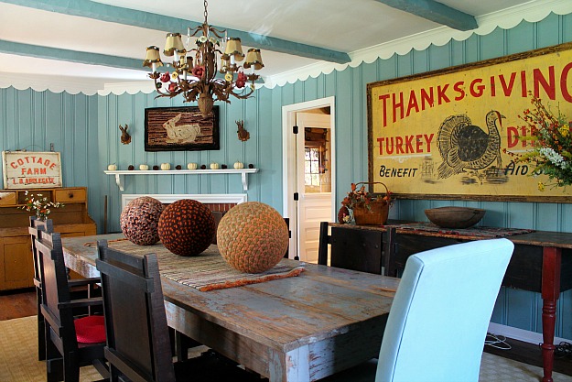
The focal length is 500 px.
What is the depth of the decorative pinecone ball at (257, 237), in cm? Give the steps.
Opposite edges: (216, 237), (289, 237)
Physical size ≈ 27.6 cm
Apparent size = 289 − 216 = 73 px
Distance from the camera = focal length × physical size / apparent size = 500 × 27.6 / 73 = 189.0 cm
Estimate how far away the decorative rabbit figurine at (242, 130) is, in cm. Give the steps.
Opposite edges: (241, 120), (244, 142)
Physical size ≈ 25.8 cm
Apparent size = √((244 − 241)² + (142 − 120)²) = 22 px
Distance from the camera = focal length × physical size / apparent size = 500 × 25.8 / 22 = 586.4 cm
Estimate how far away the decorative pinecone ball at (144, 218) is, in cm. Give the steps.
Opposite edges: (142, 196), (142, 245)
Physical size ≈ 26.1 cm
Apparent size = 245 − 196 = 49 px
Distance from the camera = focal length × physical size / apparent size = 500 × 26.1 / 49 = 266.3 cm
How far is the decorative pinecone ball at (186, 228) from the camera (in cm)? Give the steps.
Opposite edges: (157, 228), (215, 228)
Physical size ≈ 27.0 cm
Apparent size = 215 − 157 = 58 px
Distance from the camera = focal length × physical size / apparent size = 500 × 27.0 / 58 = 232.8 cm
